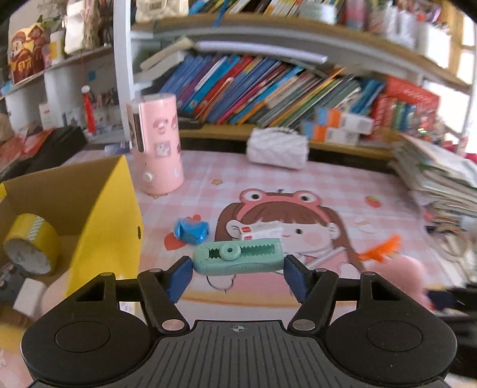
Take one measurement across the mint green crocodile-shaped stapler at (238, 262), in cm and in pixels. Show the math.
Real size ≈ 2.2 cm
Opposite edges: (237, 240), (239, 274)
Apparent size = √((239 − 237)² + (274 − 240)²) = 34 px
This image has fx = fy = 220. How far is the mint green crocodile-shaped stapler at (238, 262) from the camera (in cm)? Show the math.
Distance = focal length × real size / apparent size = 220 × 2.2 / 34 = 14.2 cm
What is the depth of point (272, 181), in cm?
41.7
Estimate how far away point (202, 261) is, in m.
0.135
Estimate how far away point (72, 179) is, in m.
0.226
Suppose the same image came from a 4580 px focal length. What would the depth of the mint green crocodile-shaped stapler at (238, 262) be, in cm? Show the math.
Distance = focal length × real size / apparent size = 4580 × 2.2 / 34 = 296.4 cm
